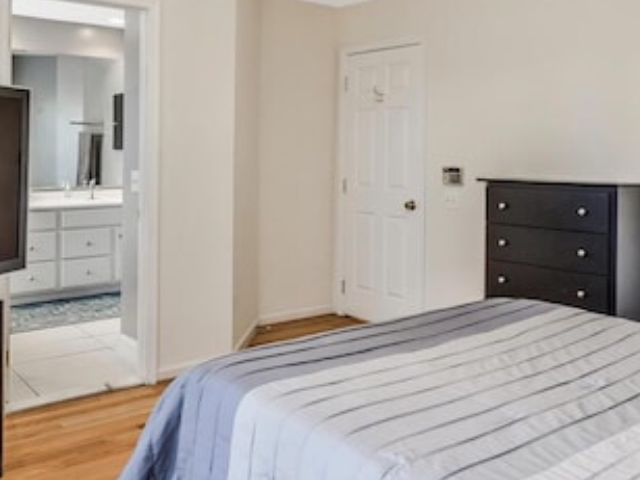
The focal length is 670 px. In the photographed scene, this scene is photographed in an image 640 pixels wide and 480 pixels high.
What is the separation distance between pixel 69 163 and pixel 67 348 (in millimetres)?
2401

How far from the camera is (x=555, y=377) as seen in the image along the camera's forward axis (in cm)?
188

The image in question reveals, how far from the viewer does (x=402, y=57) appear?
455 cm

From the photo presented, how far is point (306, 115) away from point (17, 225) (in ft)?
8.31

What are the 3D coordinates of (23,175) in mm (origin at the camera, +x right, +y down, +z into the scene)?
(-1281, -283, 2847)

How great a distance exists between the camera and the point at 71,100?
6.06 meters

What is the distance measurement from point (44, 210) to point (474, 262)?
3.43 m

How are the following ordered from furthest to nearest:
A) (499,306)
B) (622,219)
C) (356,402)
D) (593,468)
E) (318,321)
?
(318,321)
(622,219)
(499,306)
(356,402)
(593,468)

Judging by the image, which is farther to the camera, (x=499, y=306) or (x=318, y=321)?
(x=318, y=321)

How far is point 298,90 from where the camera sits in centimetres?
483

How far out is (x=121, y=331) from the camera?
15.5 feet

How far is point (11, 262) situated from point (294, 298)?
2.48 m

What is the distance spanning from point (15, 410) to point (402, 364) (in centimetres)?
230

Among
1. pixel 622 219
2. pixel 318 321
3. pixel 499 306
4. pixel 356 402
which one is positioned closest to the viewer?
pixel 356 402

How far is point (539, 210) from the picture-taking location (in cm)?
345

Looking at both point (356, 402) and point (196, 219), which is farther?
point (196, 219)

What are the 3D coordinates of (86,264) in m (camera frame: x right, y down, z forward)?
(-1.99, 0.20, 5.69)

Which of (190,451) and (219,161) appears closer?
(190,451)

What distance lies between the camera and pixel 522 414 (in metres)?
1.61

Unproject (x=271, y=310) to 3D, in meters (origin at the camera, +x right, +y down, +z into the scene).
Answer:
(-0.36, 0.49, 4.91)

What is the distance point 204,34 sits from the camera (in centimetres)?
367

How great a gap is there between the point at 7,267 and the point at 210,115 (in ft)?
4.67

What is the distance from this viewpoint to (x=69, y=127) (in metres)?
6.10
